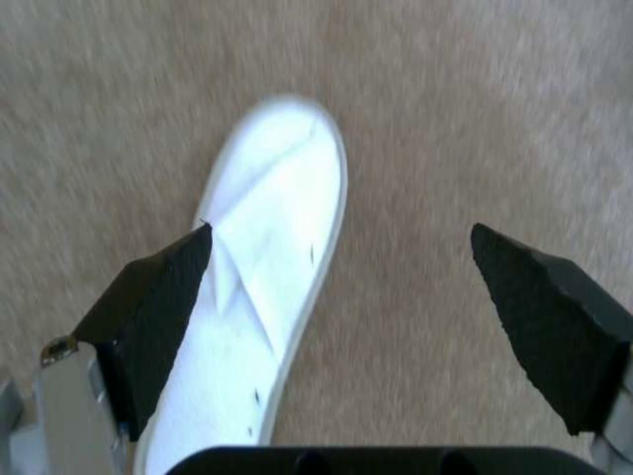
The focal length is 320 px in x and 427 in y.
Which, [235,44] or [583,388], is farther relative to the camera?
[235,44]

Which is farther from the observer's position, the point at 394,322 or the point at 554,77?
the point at 554,77

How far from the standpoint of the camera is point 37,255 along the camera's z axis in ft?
0.807

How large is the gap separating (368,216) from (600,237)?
25.5cm

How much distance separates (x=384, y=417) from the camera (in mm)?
259

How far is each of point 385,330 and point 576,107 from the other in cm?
31.0

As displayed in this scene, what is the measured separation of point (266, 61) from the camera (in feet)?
1.007

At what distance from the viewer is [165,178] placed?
0.267 m

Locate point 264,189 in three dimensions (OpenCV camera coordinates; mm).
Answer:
(-39, -27, 239)

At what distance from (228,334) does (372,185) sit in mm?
160

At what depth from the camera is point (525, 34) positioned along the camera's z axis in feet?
1.232

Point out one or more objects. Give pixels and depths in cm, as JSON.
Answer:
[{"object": "white slipper", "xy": [264, 264], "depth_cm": 24.7}]

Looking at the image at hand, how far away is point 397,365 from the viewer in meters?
0.270

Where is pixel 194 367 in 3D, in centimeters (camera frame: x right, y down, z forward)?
(-9.1, 7.3, 23.9)

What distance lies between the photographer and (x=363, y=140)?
0.308 metres

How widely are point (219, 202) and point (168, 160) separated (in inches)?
2.46

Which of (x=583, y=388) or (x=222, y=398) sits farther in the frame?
(x=222, y=398)

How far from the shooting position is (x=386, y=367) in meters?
0.268
